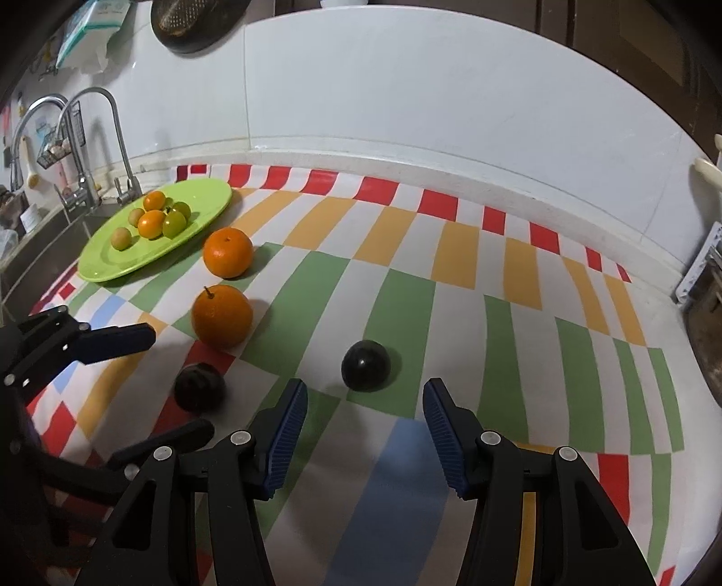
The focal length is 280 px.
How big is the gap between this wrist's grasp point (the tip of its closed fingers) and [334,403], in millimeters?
25

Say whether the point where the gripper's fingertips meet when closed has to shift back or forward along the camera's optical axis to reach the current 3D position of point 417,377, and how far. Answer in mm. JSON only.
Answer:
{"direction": "forward", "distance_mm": 25}

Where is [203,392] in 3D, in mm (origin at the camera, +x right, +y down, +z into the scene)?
(-80, 41, 117)

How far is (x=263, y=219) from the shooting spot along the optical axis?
0.879ft

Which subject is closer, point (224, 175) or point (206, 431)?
point (206, 431)

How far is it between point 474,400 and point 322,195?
27.2cm

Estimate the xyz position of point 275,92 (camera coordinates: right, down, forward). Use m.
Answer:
(-0.116, -0.284, 0.265)

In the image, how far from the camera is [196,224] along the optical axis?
0.233 metres

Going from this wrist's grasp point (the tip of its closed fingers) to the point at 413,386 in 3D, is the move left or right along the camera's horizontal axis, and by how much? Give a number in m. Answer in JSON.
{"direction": "right", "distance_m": 0.026}

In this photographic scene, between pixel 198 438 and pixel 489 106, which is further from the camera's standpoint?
pixel 489 106

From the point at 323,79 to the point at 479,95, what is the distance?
0.594 ft

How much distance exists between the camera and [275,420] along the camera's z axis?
86mm

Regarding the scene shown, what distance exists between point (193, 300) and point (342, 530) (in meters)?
0.185

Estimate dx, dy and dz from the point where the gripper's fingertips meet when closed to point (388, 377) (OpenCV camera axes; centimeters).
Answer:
(1.2, 0.1, 2.5)

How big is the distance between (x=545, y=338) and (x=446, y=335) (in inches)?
3.29

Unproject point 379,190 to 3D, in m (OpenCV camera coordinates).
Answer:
(0.016, -0.141, 0.306)

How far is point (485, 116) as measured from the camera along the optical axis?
9.08 inches

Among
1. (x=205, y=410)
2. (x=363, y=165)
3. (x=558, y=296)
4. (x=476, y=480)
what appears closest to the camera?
(x=476, y=480)

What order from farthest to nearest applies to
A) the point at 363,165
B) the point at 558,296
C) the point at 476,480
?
the point at 363,165, the point at 558,296, the point at 476,480

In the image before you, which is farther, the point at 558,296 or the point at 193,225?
the point at 193,225

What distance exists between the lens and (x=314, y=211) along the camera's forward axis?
0.279m

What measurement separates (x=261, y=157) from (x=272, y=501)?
39.1 centimetres

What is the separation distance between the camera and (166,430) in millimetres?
117

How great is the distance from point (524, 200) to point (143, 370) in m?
0.398

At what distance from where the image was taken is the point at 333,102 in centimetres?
26.5

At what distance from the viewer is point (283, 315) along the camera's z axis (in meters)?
0.180

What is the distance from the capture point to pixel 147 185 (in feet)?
1.268
